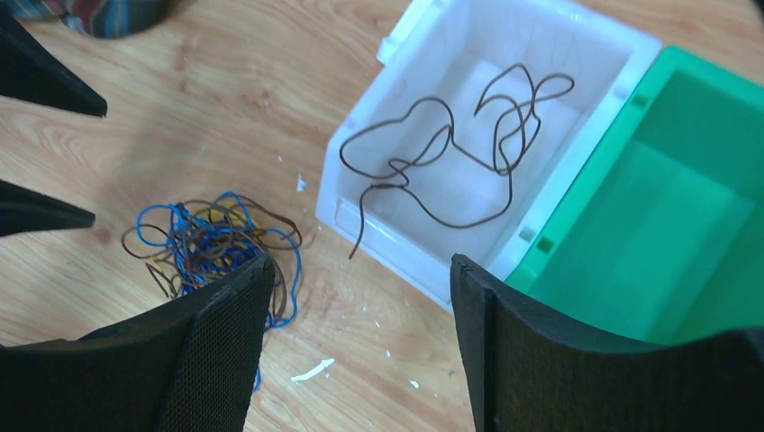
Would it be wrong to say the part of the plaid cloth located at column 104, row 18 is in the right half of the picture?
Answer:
yes
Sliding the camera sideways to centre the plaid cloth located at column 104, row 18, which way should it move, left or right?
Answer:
left
